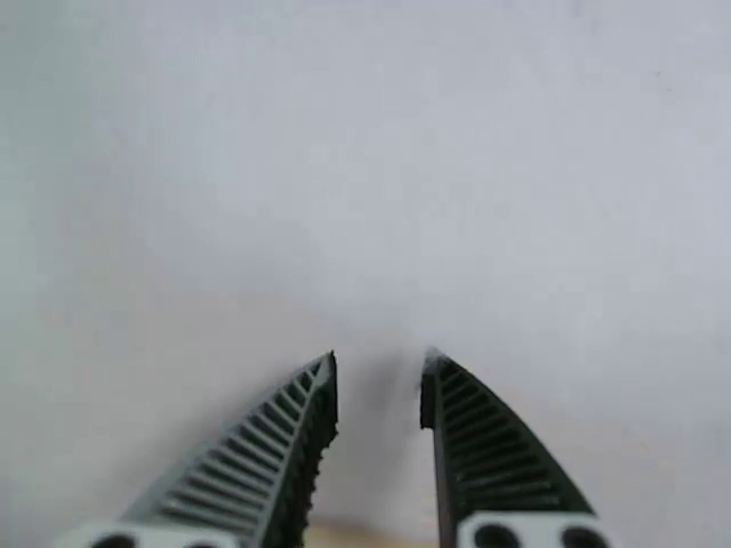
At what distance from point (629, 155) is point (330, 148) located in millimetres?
83

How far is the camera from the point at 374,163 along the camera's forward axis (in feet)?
0.479

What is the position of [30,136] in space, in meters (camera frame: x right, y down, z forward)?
(-0.092, -0.037, 0.148)

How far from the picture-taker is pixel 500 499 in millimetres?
83

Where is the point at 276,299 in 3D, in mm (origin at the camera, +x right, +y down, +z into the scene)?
(-22, 9, 146)

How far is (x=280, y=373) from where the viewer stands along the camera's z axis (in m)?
0.145

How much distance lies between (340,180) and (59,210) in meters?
0.080

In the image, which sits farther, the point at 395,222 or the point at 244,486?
the point at 395,222

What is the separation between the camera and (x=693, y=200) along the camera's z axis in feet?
0.472

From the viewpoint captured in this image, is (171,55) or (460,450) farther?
(171,55)

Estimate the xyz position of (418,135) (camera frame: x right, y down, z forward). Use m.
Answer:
(0.018, -0.037, 0.146)

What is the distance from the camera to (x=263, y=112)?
147 millimetres

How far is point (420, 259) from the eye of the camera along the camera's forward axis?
0.475 ft

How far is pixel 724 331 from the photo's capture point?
0.144 m

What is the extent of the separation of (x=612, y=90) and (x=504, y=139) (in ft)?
0.107

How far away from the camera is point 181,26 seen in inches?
5.87

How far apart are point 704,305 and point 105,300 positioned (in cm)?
16.7

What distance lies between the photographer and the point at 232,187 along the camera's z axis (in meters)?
0.147

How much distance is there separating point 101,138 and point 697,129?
0.547 feet

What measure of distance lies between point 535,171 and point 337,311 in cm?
6.7

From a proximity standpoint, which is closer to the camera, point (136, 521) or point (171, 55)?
point (136, 521)
